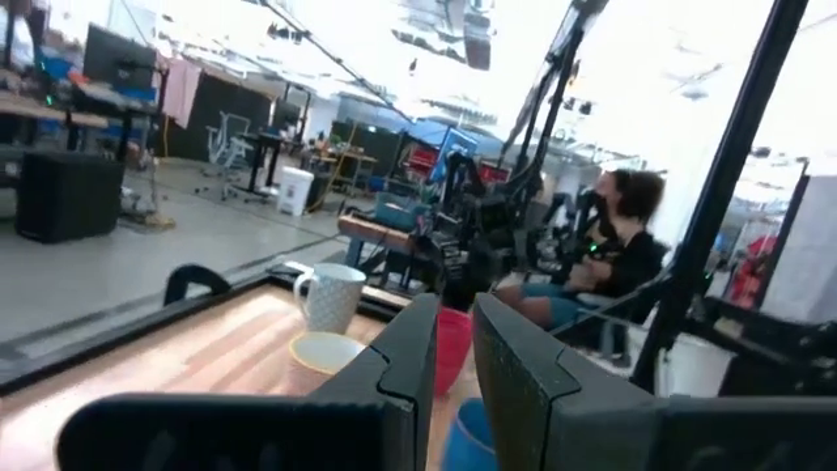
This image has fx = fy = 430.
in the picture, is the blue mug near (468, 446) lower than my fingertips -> Yes.
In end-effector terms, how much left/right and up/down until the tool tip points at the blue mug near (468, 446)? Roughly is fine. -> I'd say 28 mm to the right and 219 mm down.
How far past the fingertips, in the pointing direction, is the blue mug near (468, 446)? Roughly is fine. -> Approx. 167 mm.
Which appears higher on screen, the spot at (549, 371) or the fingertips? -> The fingertips are higher in the frame.
